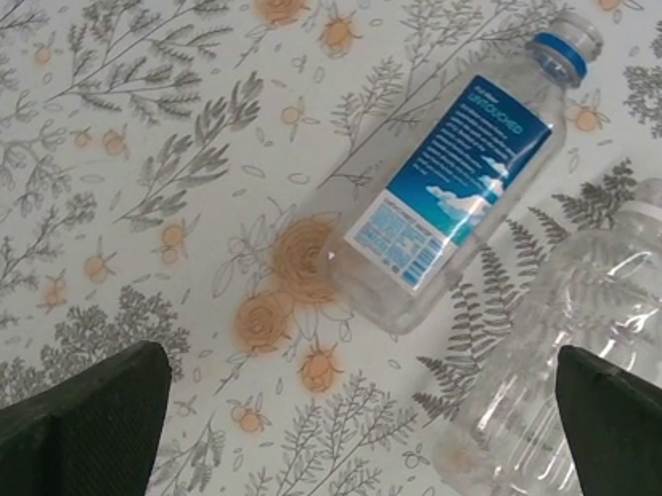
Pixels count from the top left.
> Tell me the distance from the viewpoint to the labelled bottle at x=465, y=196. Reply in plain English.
Its depth is about 10.3in.
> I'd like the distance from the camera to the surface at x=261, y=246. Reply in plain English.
Its depth is about 13.1in.
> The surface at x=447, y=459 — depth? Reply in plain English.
Close to 12.1in.
